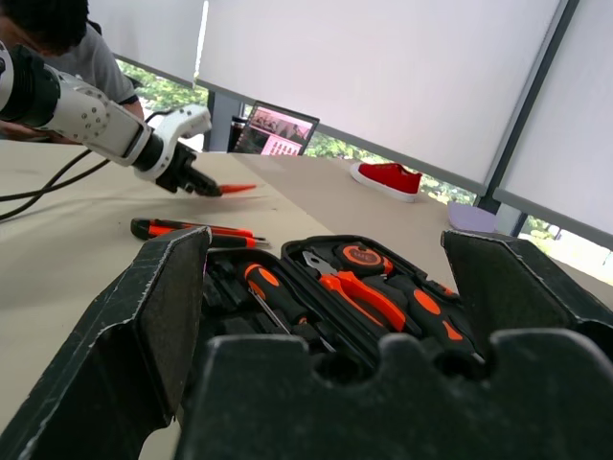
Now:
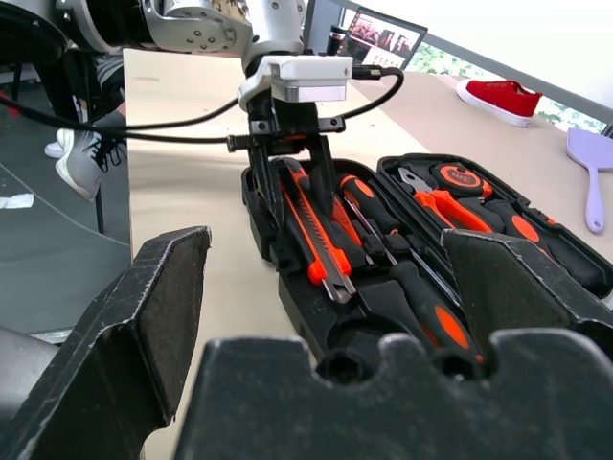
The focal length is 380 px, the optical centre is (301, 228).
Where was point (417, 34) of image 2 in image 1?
[310, 124]
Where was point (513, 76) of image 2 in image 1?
[397, 158]
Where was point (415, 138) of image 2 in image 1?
[316, 220]
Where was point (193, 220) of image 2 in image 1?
hidden
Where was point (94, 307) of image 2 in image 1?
on the gripper
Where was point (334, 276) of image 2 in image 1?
hidden
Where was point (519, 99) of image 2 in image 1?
[404, 178]
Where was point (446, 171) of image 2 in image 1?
[348, 251]
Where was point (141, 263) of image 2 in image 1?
on the gripper
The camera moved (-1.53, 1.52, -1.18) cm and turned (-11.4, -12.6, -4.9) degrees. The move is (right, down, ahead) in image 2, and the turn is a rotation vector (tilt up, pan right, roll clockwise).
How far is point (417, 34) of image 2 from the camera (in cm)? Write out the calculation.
In image 1: (310, 124)
Lens distortion: small
Corrected for the turn = (310, 124) rotated by (11.4, 12.6, 4.9) degrees = (413, 36)
Shift in x = 413 - 417 = -4 px, too small to triangulate
Depth: about 97.6 cm
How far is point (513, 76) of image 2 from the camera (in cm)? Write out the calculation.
In image 1: (397, 158)
Lens distortion: small
Corrected for the turn = (397, 158) rotated by (11.4, 12.6, 4.9) degrees = (513, 79)
Shift in y = 79 - 76 = 3 px, too small to triangulate
Depth: about 84.5 cm
